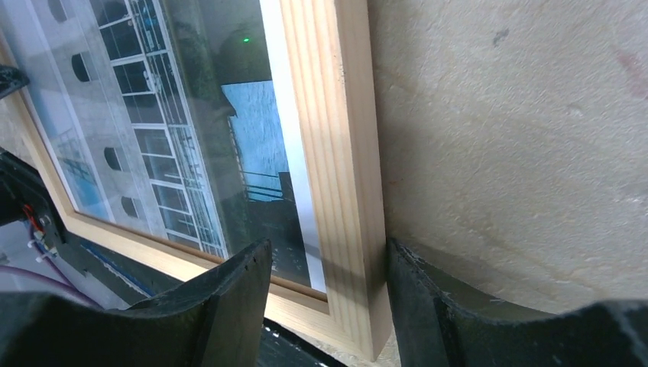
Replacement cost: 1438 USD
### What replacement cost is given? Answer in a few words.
1438 USD

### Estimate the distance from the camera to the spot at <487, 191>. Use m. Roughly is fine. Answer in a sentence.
The spot at <487, 191> has a depth from the camera of 0.12 m.

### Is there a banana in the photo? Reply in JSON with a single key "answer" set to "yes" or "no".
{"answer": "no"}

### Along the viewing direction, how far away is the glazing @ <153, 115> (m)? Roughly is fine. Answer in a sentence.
The photo places the glazing @ <153, 115> at a depth of 0.19 m.

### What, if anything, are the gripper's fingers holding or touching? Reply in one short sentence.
The gripper's fingers are around the edge of a light wooden frame.

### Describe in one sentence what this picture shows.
A black two-fingered gripper is at the corner of a light wooden picture frame with a reflective front, beside a speckled beige surface.

